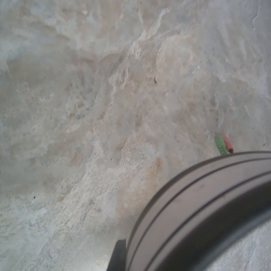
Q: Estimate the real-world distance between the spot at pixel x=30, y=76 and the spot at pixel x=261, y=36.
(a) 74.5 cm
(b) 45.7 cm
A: b
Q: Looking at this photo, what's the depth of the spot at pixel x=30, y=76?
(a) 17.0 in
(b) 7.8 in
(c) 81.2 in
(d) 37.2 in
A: b
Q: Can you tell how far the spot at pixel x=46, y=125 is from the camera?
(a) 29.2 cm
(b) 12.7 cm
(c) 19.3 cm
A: c
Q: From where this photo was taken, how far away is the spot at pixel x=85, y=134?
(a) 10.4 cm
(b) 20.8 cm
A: b
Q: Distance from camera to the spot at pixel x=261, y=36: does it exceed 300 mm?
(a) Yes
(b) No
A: a
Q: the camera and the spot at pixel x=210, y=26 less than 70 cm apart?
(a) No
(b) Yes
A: b
